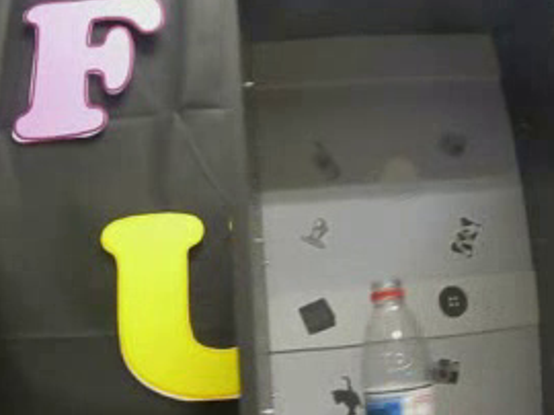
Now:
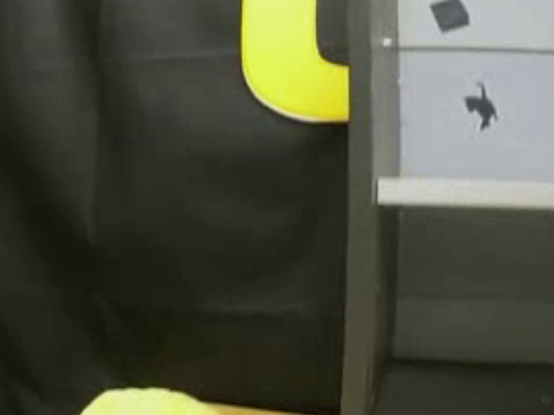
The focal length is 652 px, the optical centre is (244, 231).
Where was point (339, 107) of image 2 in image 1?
[219, 387]
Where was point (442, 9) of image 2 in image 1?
[309, 311]
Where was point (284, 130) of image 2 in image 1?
[167, 409]
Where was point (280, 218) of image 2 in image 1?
out of view
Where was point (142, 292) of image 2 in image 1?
out of view
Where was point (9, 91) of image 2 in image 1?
out of view
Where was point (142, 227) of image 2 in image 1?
out of view
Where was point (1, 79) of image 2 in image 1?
out of view
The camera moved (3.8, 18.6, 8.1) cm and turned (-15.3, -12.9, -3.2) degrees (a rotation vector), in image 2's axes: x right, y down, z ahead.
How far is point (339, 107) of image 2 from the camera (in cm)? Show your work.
Same point in image 1: (219, 387)
Lens distortion: too large to triangulate
Depth by eye ≈ 83.6 cm
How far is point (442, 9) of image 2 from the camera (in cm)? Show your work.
Same point in image 1: (309, 311)
Lens distortion: too large to triangulate
Depth by eye ≈ 64.4 cm
